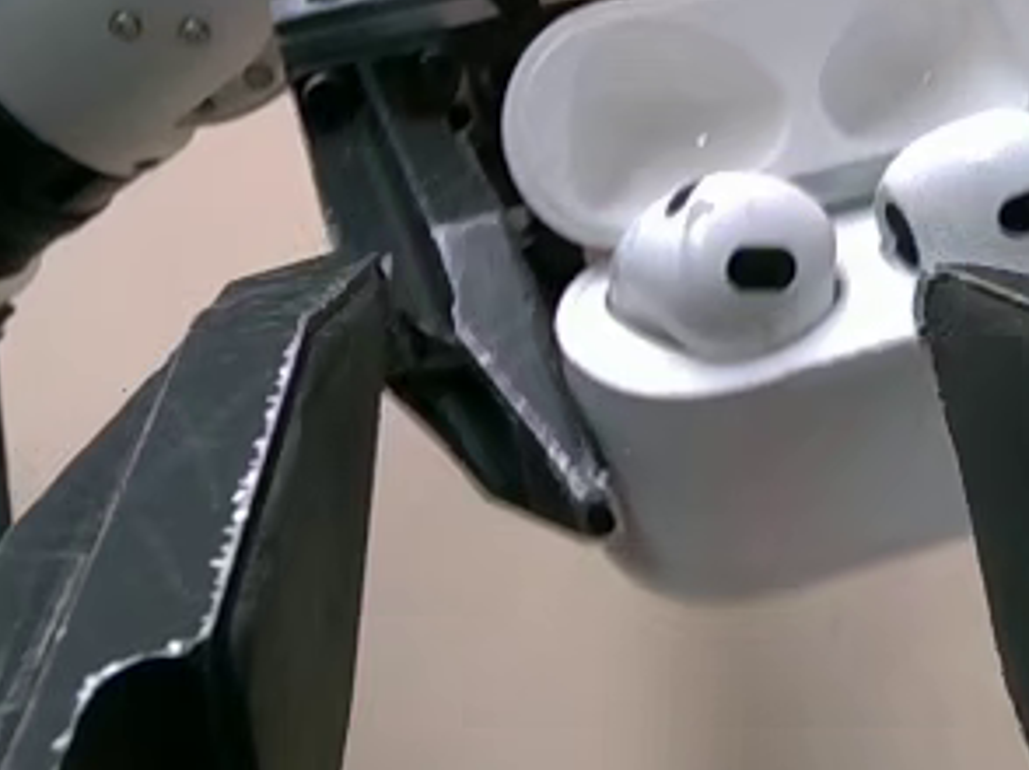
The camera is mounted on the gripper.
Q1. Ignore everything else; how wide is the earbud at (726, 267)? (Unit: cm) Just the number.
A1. 1.8

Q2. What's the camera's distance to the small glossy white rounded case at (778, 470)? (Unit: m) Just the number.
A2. 0.114

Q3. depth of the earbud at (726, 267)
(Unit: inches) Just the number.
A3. 4.2

